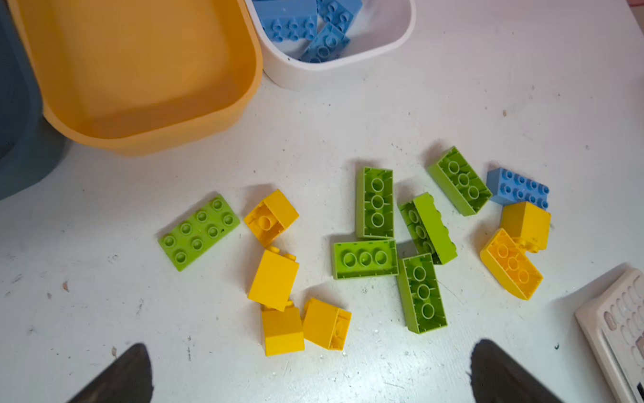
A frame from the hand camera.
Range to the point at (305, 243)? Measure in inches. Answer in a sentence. The point at (305, 243) lies at roughly 12.2 in from the camera.
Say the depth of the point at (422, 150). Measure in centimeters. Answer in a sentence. From the lens, the point at (422, 150) is about 36.2 cm away.
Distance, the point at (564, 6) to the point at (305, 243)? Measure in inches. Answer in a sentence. The Euclidean distance from the point at (564, 6) to the point at (305, 243) measures 19.8 in.
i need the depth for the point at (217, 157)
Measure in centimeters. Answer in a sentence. Relative to the camera, the point at (217, 157) sits at a depth of 29.9 cm.
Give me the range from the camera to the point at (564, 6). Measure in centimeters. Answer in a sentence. From where the picture was taken, the point at (564, 6) is about 46.8 cm away.
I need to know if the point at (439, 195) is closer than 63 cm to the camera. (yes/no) yes
